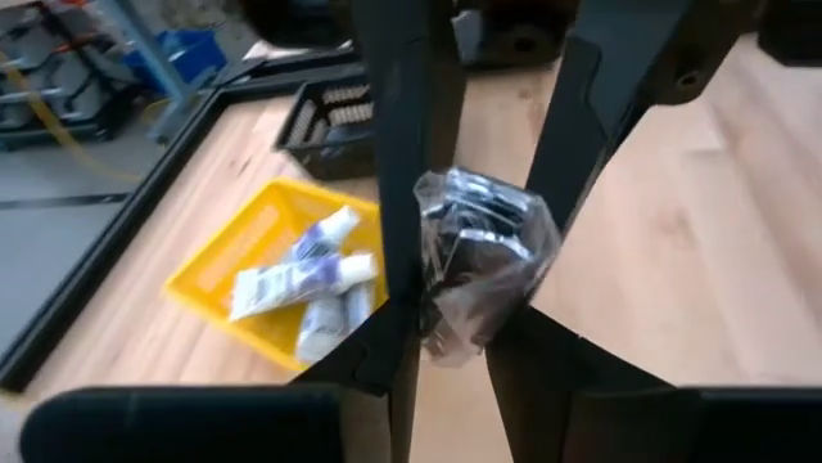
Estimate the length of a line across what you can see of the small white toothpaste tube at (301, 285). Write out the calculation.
True size ≈ 2.5 cm
Opposite edges: (295, 263), (305, 300)
Size in the image = √((305 − 295)² + (300 − 263)²) = 38 px
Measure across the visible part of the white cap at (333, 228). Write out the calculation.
True size ≈ 2.6 cm
Opposite edges: (324, 240), (349, 209)
Size in the image = √((349 − 324)² + (240 − 209)²) = 40 px
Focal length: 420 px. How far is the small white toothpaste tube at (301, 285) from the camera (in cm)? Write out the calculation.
Depth = focal length × true size ÷ size in the image = 420 × 2.5 ÷ 38 = 27.6 cm
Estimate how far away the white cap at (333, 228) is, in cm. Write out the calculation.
Depth = focal length × true size ÷ size in the image = 420 × 2.6 ÷ 40 = 27.3 cm
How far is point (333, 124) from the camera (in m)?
0.439
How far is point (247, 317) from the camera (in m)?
0.268
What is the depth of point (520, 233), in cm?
7.0
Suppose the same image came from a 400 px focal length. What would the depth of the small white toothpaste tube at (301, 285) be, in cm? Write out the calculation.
Depth = focal length × true size ÷ size in the image = 400 × 2.5 ÷ 38 = 26.3 cm
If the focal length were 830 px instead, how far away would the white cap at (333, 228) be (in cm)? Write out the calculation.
Depth = focal length × true size ÷ size in the image = 830 × 2.6 ÷ 40 = 54.0 cm
